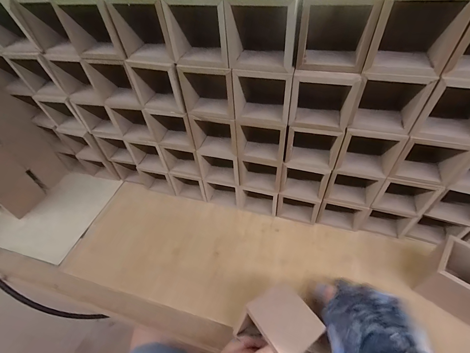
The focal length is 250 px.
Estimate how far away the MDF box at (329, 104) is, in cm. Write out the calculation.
Opposite edges: (291, 92), (355, 99)
Physical span: about 7.1 cm
Apparent span = sqrt((355 - 291)^2 + (99 - 92)^2) = 64 px
Distance from the camera = focal length * physical span / apparent span = 250 * 7.1 / 64 = 27.7 cm
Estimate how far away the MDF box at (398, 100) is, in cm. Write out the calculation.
Opposite edges: (348, 126), (436, 79)
Physical span: about 10.2 cm
Apparent span = sqrt((436 - 348)^2 + (126 - 79)^2) = 100 px
Distance from the camera = focal length * physical span / apparent span = 250 * 10.2 / 100 = 25.5 cm
